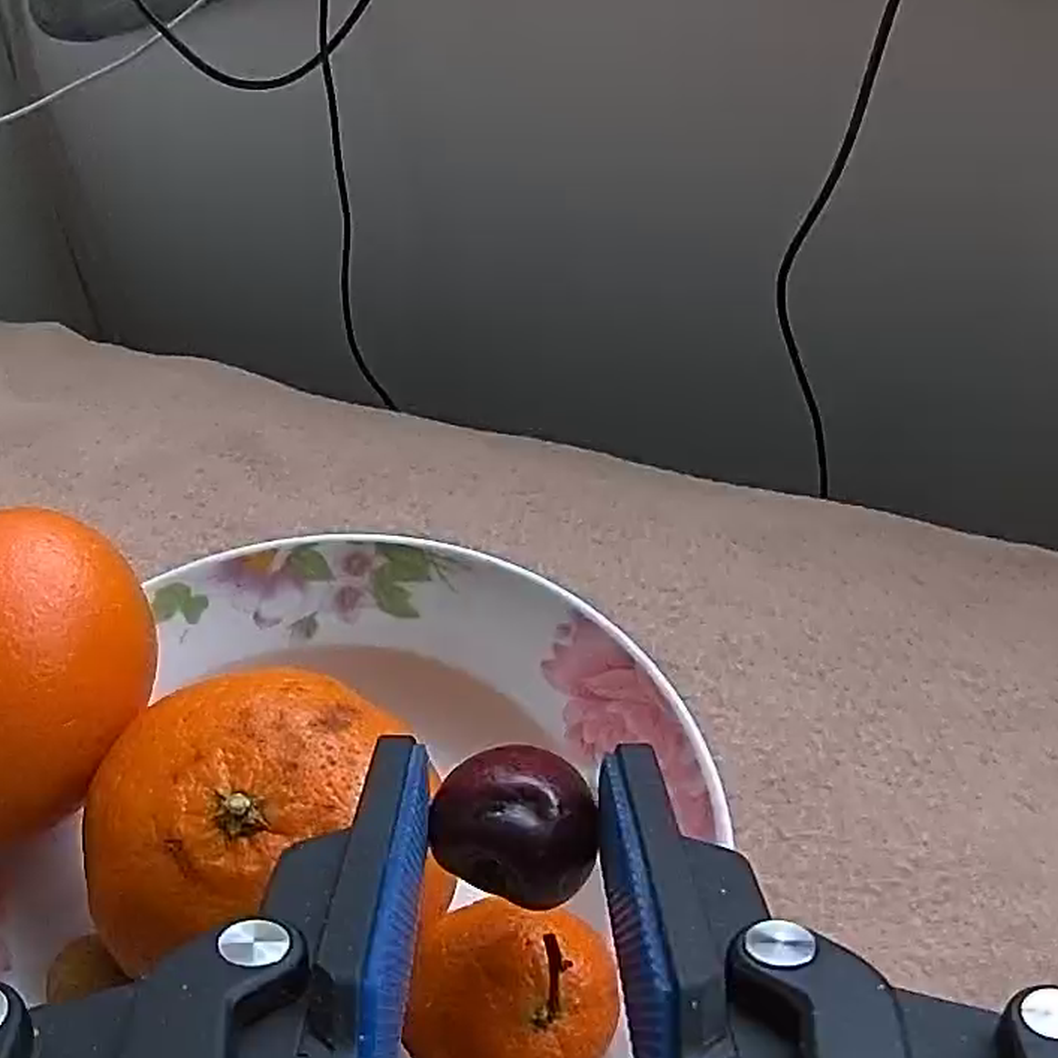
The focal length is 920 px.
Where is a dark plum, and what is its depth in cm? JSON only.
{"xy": [512, 823], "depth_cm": 11.6}
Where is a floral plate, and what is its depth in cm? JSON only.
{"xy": [647, 698], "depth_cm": 19.1}
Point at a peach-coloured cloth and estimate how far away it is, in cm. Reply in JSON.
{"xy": [1019, 787], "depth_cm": 19.4}
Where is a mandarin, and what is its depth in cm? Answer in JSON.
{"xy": [512, 1006], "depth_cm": 12.9}
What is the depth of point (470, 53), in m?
0.360
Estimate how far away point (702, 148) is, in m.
0.345
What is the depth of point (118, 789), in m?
0.150
